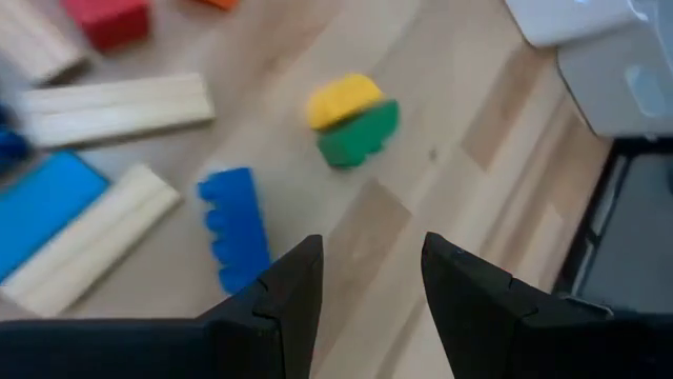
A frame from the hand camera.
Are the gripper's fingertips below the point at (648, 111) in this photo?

Yes.

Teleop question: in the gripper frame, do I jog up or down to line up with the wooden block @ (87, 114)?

Go up.

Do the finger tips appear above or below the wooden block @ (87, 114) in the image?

The finger tips appear below the wooden block @ (87, 114) in the image.

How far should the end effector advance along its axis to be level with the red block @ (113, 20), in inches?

Close to 2.6 inches.

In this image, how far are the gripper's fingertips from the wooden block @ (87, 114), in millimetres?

The wooden block @ (87, 114) is 142 millimetres away.

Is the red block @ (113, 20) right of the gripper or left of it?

The answer is left.

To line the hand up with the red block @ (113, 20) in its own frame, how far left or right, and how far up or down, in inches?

Move 4.3 inches to the left and 3.0 inches up.

